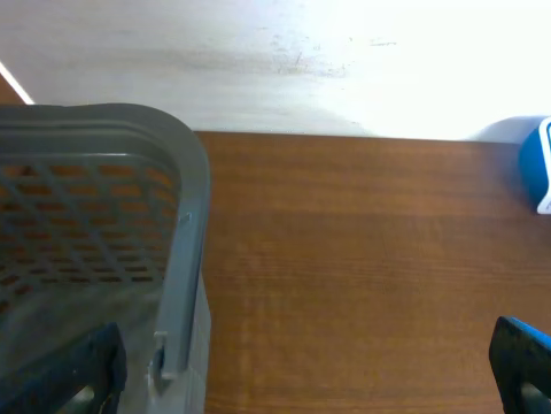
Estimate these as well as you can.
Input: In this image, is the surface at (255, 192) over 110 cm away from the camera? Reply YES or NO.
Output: NO
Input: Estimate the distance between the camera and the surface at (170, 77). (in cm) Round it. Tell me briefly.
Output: The surface at (170, 77) sits 56 cm from the camera.
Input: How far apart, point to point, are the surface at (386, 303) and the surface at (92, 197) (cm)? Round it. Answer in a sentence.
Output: The surface at (386, 303) and the surface at (92, 197) sit about 35 cm from each other.
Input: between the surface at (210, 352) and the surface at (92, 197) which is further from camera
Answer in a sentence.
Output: Of the surface at (210, 352) and the surface at (92, 197), the more distant from the viewpoint is the surface at (210, 352).
